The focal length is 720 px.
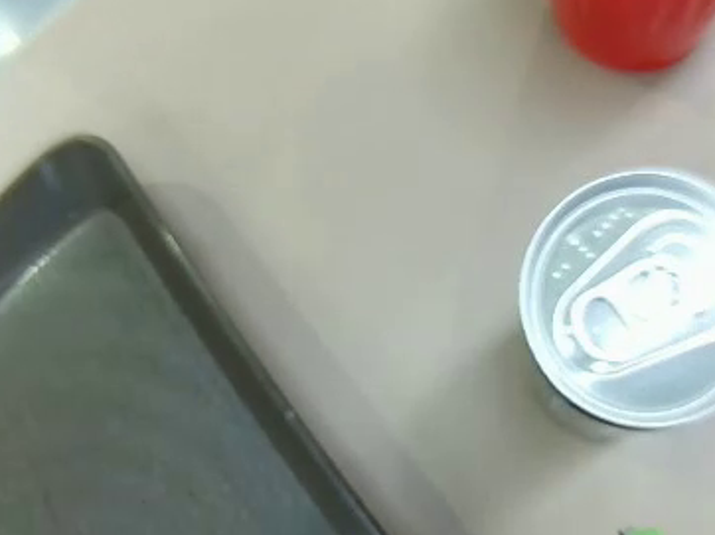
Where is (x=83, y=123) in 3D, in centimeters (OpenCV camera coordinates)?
(-11.4, -6.1, 28.0)

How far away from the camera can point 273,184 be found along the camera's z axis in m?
0.266

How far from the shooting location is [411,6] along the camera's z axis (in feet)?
0.921

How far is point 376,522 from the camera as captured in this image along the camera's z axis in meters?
0.220

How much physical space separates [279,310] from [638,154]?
0.148m

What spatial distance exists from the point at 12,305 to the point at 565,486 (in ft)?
0.718

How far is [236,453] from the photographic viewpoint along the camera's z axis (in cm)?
24.2

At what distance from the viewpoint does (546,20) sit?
0.901 ft

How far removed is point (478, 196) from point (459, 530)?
0.119 meters

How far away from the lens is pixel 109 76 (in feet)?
0.933

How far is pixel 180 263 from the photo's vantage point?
0.801ft

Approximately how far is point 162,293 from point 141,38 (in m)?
0.114

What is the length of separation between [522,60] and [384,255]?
0.097 m

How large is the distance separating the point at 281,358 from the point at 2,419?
0.113 meters

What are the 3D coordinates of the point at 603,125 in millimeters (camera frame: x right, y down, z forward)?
(95, -55, 262)

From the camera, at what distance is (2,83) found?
28.9cm

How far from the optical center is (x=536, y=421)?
23.8cm

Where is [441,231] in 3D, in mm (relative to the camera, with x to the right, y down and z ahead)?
(30, -13, 257)
